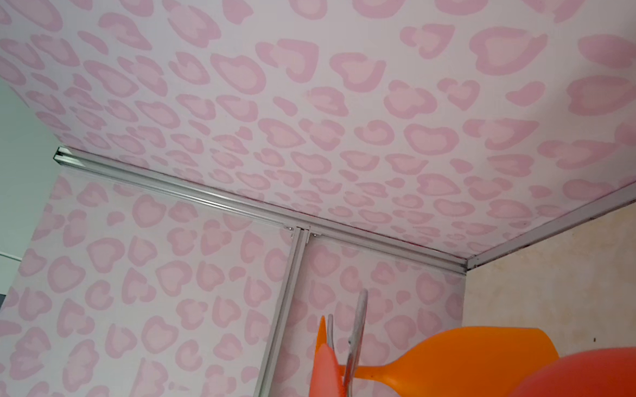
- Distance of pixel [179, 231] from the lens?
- 847 mm
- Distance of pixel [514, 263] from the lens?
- 624 mm
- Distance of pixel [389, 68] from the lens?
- 408 mm
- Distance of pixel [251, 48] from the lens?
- 449 mm
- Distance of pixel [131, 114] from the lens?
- 672 mm
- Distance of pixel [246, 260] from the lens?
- 840 mm
